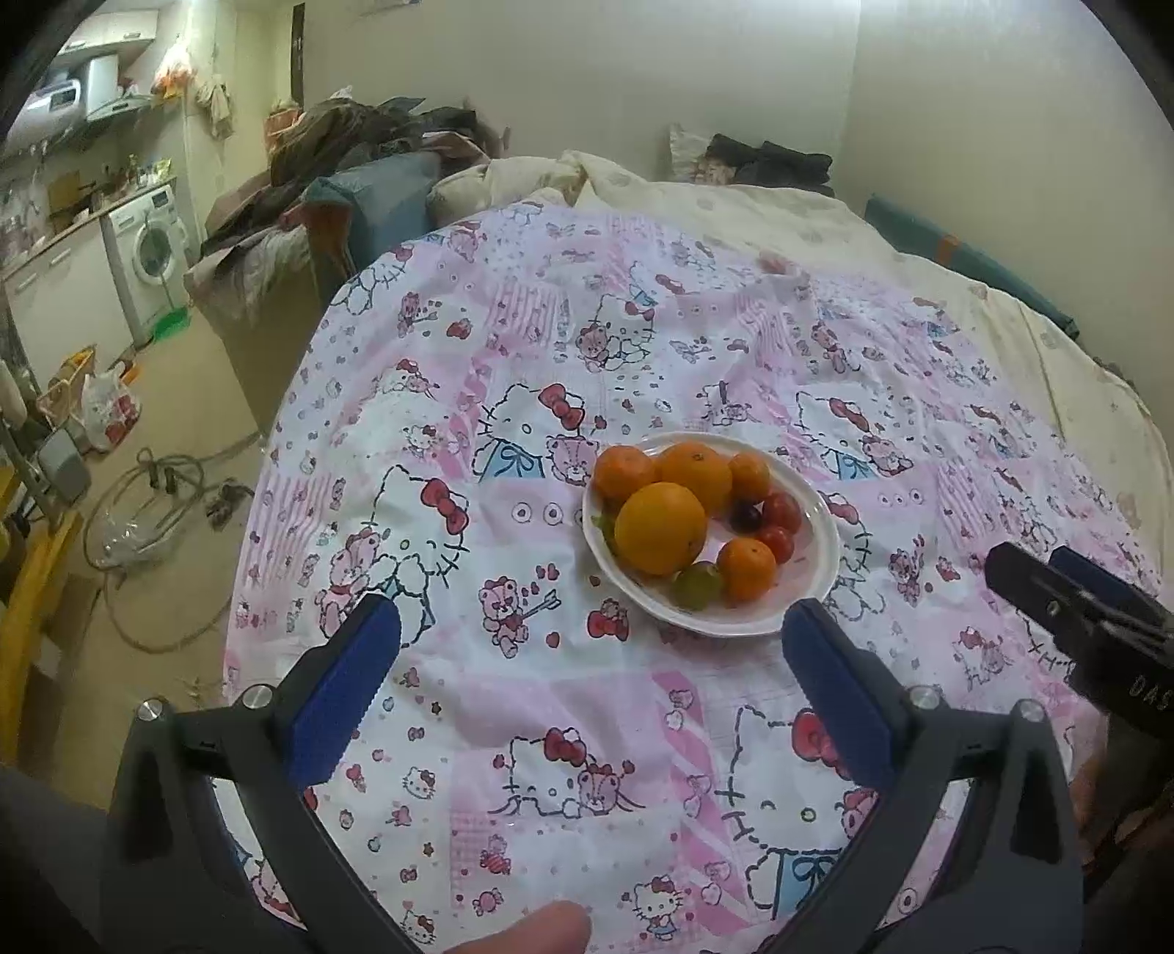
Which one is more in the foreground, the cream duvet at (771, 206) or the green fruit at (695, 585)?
I'd say the green fruit.

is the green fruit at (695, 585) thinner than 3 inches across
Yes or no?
Yes

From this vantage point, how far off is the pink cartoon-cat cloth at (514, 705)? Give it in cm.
Looks like 22.4 centimeters.

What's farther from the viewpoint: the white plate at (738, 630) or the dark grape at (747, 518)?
It would be the dark grape.

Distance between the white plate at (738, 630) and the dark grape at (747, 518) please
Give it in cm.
Around 11.4 centimeters.

